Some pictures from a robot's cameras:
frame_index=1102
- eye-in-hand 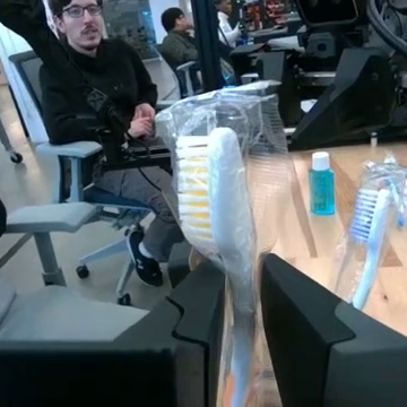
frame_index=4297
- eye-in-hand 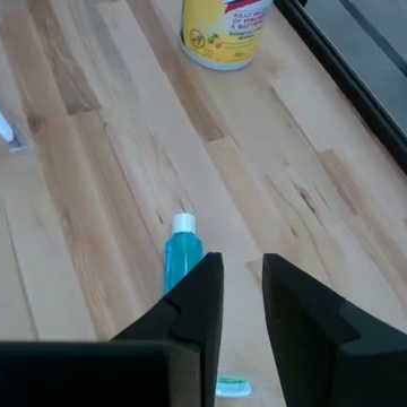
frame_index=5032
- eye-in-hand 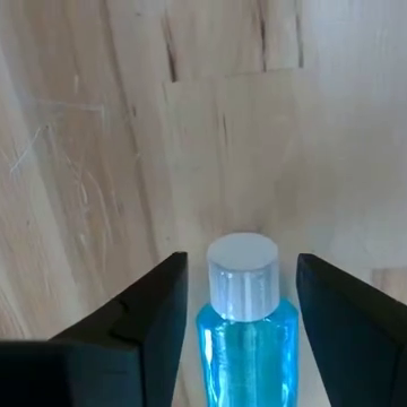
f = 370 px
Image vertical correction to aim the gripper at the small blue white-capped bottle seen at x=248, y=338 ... down
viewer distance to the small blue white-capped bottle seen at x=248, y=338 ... 11.4 cm
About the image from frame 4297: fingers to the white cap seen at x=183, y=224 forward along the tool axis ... 23.0 cm
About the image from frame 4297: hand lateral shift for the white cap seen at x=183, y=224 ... left 3.5 cm
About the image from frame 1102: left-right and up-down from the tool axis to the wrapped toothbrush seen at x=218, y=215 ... left 0.8 cm; up 2.3 cm
